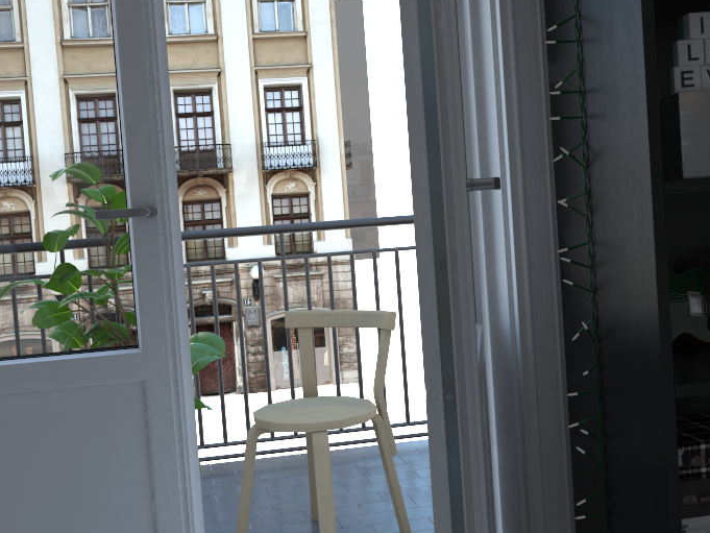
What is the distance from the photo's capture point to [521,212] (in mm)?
1709

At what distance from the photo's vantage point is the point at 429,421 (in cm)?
131

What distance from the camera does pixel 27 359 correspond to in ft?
5.59

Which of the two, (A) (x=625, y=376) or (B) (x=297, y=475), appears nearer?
(A) (x=625, y=376)

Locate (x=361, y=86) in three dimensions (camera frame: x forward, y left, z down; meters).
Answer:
(44.99, -0.30, -8.80)

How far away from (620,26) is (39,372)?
1.17 meters

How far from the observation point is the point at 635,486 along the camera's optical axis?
1.49 metres

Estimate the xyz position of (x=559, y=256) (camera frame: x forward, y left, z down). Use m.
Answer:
(1.70, -0.37, -0.02)

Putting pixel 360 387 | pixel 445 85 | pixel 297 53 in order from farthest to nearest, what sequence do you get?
1. pixel 297 53
2. pixel 360 387
3. pixel 445 85

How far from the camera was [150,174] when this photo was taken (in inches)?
67.9

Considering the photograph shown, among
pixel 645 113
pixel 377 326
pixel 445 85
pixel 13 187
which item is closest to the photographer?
pixel 445 85

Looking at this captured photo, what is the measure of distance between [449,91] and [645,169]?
0.34 metres

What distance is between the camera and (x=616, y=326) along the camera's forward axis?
1.51 metres

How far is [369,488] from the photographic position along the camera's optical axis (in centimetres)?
344

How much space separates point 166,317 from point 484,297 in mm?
631

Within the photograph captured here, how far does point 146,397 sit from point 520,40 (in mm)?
963

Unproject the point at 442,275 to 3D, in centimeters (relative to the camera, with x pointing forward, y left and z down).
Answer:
(127, -12, 1)

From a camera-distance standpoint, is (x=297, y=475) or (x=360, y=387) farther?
(x=360, y=387)

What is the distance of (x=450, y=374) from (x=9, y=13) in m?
1.06

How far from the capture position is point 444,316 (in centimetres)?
128

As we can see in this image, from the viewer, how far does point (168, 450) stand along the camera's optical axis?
1.76 meters

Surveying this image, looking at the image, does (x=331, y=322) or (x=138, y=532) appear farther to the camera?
(x=331, y=322)

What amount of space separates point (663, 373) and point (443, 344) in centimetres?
35
